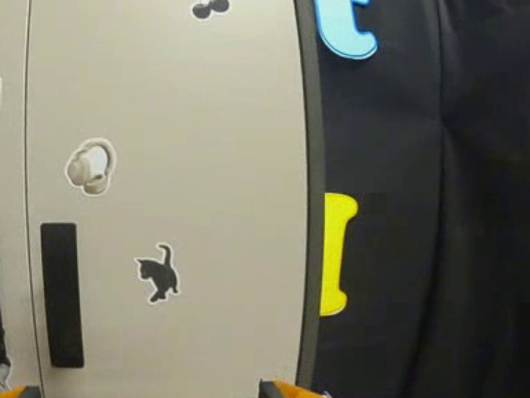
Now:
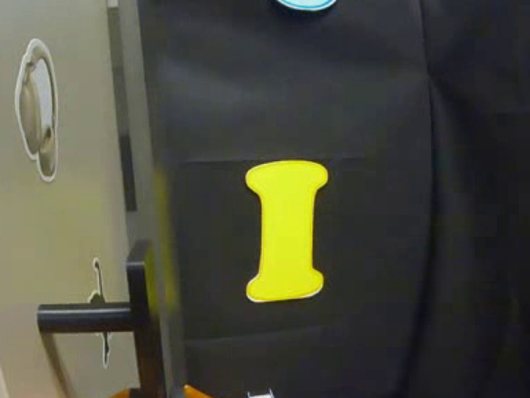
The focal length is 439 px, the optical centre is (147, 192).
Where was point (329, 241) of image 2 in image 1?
[354, 266]
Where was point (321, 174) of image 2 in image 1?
[352, 206]
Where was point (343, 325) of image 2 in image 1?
[357, 341]
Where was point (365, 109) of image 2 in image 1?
[388, 150]
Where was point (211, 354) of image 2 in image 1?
hidden
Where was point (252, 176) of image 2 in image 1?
hidden
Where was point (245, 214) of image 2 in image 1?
hidden
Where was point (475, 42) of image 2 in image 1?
[486, 98]
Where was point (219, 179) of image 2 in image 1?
hidden
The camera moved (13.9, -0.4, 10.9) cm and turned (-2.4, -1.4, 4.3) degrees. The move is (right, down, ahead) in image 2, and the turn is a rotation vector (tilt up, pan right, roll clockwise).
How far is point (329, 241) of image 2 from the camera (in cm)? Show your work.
Match in image 1: (354, 266)
Lens distortion: too large to triangulate
Estimated depth ~ 79.2 cm
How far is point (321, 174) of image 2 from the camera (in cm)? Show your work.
Match in image 1: (352, 206)
Lens distortion: too large to triangulate
Estimated depth ~ 78.3 cm
